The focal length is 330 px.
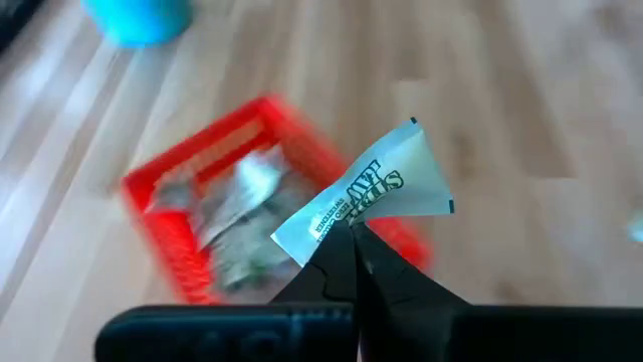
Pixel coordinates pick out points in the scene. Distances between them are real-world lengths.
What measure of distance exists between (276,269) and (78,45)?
0.36 metres

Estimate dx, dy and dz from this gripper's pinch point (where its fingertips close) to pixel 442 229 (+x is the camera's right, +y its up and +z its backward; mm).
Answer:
(76, -14, -127)

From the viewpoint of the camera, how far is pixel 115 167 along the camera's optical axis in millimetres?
276

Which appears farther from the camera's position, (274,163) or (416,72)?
(416,72)

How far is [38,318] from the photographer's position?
0.22 m

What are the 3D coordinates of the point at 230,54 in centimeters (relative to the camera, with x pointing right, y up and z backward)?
(-9.9, 13.7, -34.2)

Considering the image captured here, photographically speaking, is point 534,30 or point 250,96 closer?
point 250,96

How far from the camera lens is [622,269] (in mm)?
217

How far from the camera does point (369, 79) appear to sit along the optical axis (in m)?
0.32

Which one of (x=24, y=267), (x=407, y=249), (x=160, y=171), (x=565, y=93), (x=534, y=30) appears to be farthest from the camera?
(x=534, y=30)

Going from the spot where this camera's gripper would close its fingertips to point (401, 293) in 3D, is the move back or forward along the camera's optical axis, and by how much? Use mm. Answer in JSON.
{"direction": "back", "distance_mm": 47}

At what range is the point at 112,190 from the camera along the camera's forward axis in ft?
0.87

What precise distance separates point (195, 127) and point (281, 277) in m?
0.17

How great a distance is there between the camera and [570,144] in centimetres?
26.8

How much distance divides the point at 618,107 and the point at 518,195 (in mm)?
142

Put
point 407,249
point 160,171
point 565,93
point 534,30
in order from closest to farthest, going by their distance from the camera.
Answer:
point 407,249 < point 160,171 < point 565,93 < point 534,30

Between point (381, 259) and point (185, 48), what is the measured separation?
0.36 metres

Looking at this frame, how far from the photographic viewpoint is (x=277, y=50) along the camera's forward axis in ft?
1.12

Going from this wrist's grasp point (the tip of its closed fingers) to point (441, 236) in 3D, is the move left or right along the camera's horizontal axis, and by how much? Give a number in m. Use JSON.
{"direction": "right", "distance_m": 0.075}

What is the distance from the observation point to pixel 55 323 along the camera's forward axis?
214 mm

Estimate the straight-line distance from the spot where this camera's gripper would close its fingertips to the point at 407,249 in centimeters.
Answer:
7.7

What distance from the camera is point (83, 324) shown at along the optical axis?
21.3 centimetres

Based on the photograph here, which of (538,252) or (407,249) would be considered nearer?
(407,249)

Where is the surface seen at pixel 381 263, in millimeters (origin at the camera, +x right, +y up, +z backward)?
(13, -19, -76)

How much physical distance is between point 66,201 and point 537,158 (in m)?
0.38

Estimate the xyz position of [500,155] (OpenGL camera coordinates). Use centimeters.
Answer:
(14.5, 2.4, -26.6)

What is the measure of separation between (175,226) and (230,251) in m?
0.05
